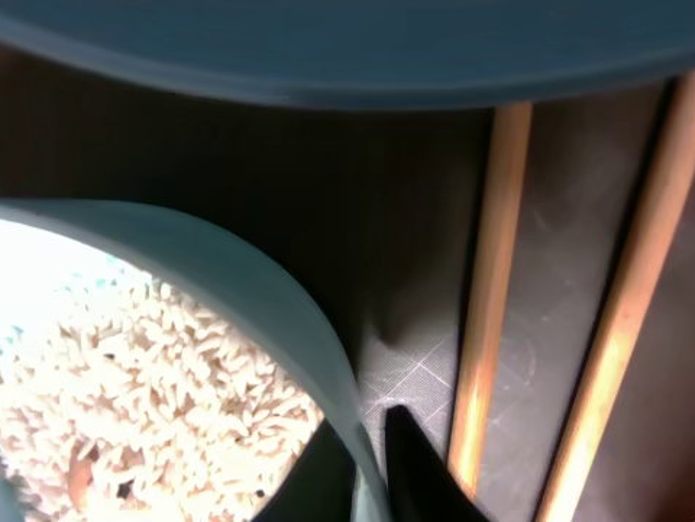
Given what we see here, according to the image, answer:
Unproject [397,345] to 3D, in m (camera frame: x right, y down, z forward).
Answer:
(0.012, 0.020, 0.110)

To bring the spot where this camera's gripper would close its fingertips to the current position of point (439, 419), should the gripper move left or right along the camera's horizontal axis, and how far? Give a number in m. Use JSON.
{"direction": "right", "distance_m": 0.020}

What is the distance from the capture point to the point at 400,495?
0.060 meters

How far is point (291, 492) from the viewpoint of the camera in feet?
0.198

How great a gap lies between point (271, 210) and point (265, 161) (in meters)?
0.010

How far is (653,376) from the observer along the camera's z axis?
107 millimetres

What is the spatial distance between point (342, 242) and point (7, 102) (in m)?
0.075

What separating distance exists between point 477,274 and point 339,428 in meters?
0.044

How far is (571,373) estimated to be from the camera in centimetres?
10.8

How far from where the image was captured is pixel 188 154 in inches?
3.89

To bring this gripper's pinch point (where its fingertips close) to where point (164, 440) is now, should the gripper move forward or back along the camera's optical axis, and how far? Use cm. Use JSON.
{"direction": "forward", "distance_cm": 1.9}

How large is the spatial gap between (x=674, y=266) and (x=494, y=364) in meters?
0.044

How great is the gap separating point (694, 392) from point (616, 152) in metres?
0.062

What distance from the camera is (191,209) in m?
0.103

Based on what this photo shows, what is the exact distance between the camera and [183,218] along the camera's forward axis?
0.335 ft

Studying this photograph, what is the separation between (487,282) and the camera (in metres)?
0.099

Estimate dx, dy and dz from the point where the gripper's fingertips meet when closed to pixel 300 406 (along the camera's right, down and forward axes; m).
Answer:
(-0.013, 0.000, 0.013)

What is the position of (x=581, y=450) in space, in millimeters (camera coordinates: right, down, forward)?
(55, 45, 109)

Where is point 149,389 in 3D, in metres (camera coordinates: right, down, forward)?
(-0.046, 0.030, 0.112)

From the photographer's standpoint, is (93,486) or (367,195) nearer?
(367,195)

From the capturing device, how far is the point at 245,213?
0.336 feet

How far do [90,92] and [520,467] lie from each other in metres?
0.132

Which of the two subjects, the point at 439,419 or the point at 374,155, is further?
the point at 439,419

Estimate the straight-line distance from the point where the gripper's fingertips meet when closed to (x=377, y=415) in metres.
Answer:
0.022

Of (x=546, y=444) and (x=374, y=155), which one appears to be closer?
(x=374, y=155)
